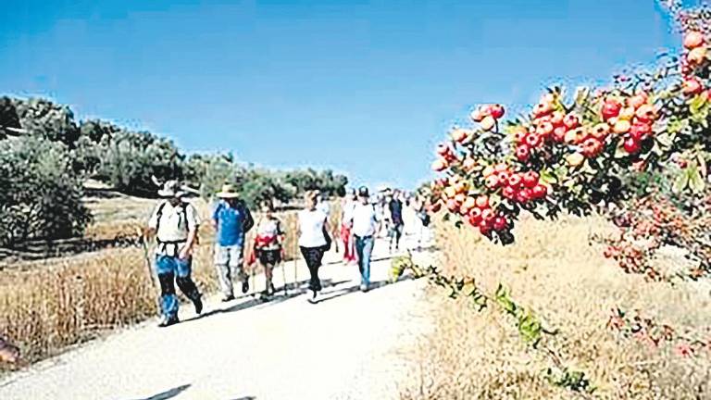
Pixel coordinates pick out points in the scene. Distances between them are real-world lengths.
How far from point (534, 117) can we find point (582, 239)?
15.5m

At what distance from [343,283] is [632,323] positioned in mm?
7675

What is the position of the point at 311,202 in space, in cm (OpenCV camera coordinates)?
(-63, 3, 1239)

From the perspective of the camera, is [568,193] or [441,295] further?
[441,295]

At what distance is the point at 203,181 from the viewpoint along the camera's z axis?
191ft

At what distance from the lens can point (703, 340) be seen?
293 inches

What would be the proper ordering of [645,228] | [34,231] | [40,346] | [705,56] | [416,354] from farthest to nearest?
[34,231]
[40,346]
[416,354]
[645,228]
[705,56]

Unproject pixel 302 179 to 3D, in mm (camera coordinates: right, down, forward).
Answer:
(-4409, -1725, 71625)

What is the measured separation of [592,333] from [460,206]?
216 inches

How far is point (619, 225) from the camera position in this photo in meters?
7.01

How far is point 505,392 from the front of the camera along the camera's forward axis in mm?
6238

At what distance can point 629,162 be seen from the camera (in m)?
2.35

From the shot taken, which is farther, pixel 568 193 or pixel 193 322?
pixel 193 322

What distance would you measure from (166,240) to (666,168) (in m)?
8.65

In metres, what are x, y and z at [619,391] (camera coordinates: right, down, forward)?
(1.84, 1.33, 6.03)

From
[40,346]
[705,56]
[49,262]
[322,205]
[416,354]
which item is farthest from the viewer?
[49,262]

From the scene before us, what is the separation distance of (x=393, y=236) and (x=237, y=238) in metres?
10.6

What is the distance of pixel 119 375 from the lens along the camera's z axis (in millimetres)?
8078

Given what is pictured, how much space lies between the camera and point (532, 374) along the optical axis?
254 inches

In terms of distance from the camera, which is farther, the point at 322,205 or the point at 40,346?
the point at 322,205

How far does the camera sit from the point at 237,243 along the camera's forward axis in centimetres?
1245

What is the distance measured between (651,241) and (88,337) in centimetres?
649

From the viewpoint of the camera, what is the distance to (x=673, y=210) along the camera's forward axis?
6344 millimetres
